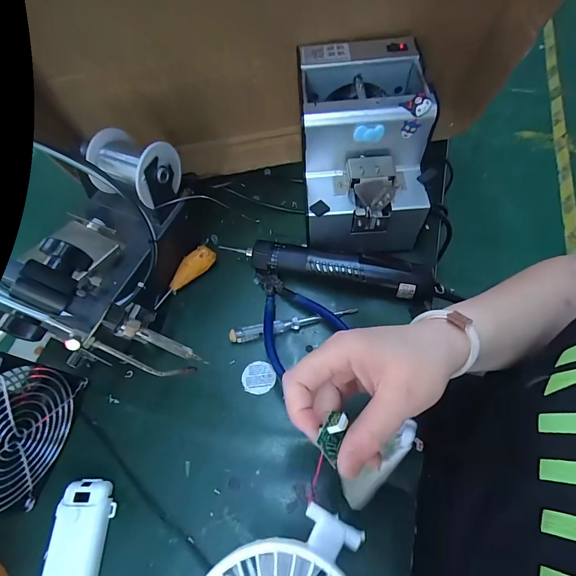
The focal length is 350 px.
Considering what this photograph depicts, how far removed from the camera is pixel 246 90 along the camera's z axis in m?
0.418

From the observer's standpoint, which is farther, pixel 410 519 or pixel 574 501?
pixel 410 519

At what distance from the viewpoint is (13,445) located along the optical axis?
28.5 cm

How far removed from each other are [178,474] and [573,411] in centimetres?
31.0

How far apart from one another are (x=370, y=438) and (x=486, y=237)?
1.562m

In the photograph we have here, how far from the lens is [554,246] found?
1500mm

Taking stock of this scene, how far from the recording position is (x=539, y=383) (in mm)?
231

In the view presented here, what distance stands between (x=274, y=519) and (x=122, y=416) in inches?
6.95

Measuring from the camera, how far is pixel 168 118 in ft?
1.389

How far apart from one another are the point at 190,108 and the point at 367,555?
493mm

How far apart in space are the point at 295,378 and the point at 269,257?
0.196m

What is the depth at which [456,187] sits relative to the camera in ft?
4.758

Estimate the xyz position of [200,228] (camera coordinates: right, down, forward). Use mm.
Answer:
(-109, -74, 433)

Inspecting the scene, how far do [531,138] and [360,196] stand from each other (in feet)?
5.212

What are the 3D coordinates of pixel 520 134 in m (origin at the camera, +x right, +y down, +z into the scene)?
(1.002, -0.661, 1.498)

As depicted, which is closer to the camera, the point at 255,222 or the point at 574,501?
the point at 574,501

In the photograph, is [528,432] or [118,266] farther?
[118,266]

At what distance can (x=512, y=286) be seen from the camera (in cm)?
31.7

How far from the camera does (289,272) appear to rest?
0.395 metres

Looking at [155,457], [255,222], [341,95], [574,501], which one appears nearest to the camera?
[574,501]

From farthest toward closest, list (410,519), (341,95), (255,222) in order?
(255,222) > (341,95) > (410,519)

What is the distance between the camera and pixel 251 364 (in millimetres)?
365

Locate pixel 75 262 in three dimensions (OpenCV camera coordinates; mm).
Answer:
(-147, -18, 241)
